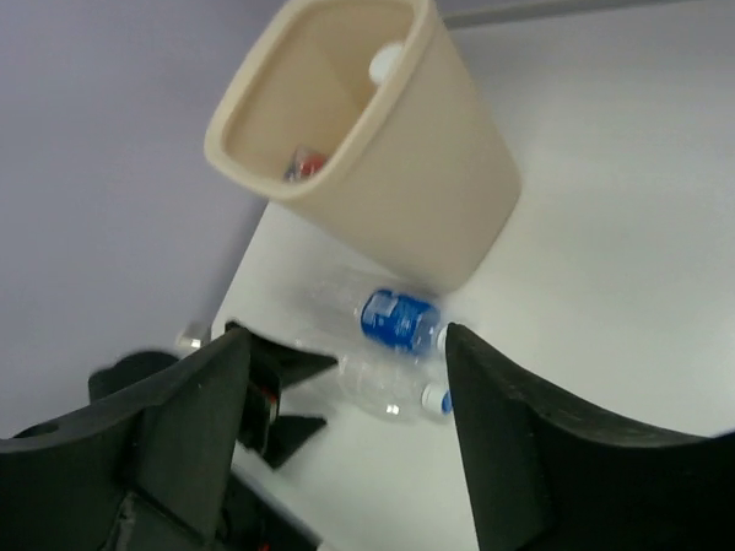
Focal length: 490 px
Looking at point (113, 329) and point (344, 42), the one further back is point (113, 329).
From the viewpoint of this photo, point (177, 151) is 71.0 centimetres away.
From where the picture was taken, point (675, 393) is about 40.5 centimetres away.
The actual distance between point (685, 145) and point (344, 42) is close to 35.3 centimetres.
